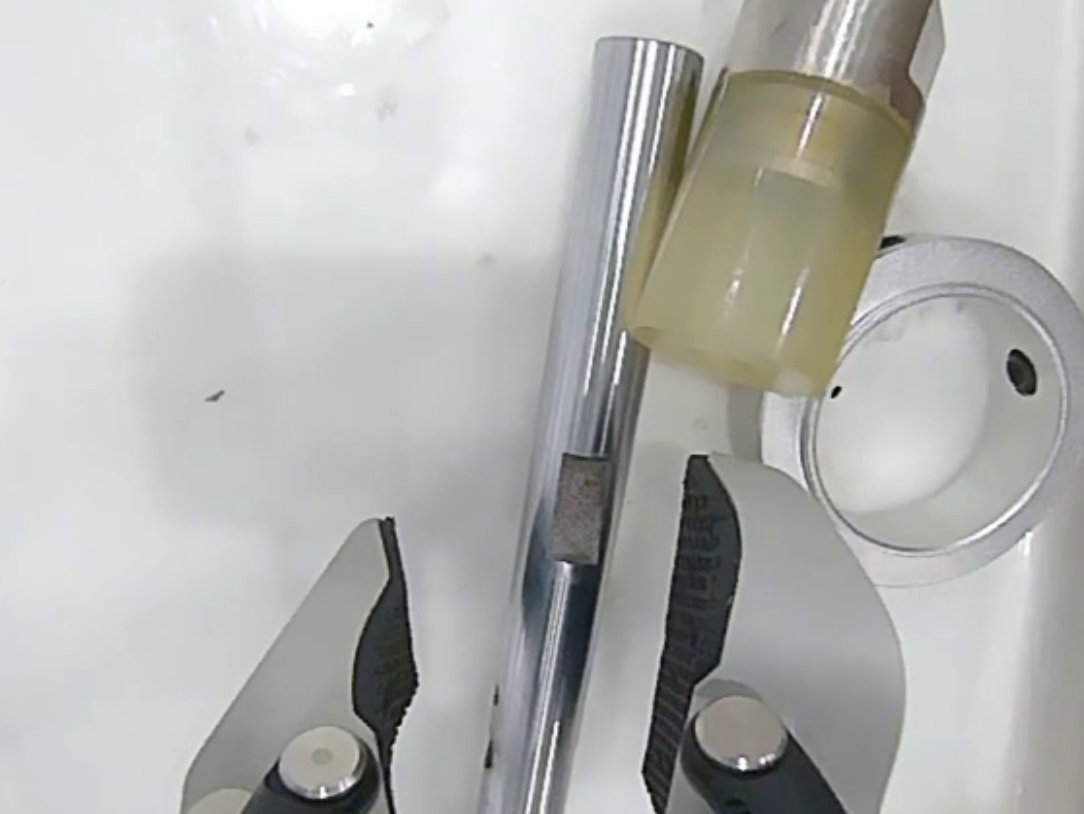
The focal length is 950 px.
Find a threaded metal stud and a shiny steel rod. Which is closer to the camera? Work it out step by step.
Threaded metal stud: at (793, 160), depth: about 10.8 cm
Shiny steel rod: at (566, 486), depth: about 13.4 cm
Compare the depths: 10.8 < 13.4
Closer to the camera: threaded metal stud
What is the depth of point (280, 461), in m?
0.136
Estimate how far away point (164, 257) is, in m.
0.126
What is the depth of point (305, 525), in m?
0.140
